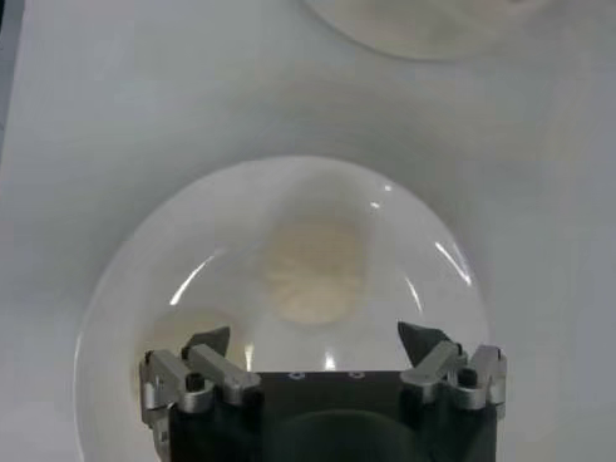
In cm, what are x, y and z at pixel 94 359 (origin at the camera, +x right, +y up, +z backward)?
(-14.2, -8.6, -26.9)

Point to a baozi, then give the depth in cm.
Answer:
(311, 269), 32.1 cm

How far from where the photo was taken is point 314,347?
0.323m

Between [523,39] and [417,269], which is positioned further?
[523,39]

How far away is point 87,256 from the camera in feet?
0.933

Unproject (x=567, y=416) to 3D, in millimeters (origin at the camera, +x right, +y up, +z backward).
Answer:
(245, -174, -389)

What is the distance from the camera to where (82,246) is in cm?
28.4

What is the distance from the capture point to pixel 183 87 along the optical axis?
0.997 feet

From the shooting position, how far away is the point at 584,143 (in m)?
0.396

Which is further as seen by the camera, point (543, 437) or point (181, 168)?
point (543, 437)

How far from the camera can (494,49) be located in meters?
0.373

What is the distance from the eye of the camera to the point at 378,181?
0.317 m

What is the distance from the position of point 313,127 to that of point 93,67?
164 millimetres

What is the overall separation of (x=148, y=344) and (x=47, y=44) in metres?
0.220

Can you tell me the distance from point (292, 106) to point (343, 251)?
0.120 m

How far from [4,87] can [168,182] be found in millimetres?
652

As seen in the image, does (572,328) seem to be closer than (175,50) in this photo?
No

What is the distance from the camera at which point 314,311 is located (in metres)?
0.322
